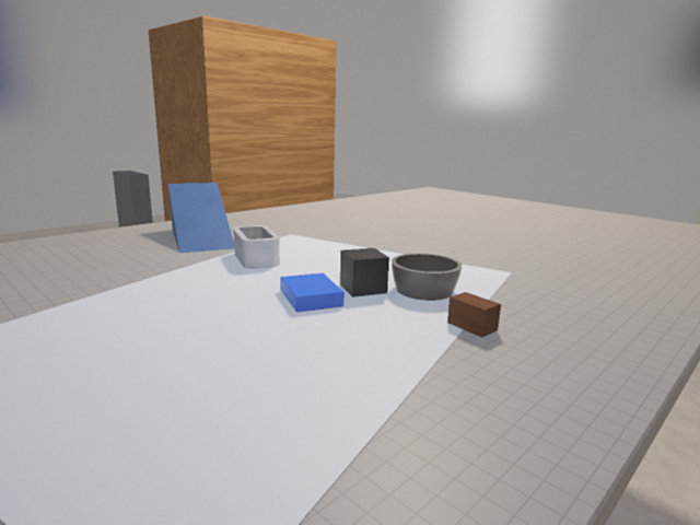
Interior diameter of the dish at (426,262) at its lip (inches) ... 3
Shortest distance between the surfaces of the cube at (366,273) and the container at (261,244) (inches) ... 5
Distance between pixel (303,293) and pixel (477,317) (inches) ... 7
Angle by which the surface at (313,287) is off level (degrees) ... 0
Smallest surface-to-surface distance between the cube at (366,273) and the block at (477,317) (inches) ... 4
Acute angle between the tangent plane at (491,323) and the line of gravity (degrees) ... 0
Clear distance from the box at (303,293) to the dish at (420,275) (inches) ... 3
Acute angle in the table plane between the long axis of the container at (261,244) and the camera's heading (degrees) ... 24
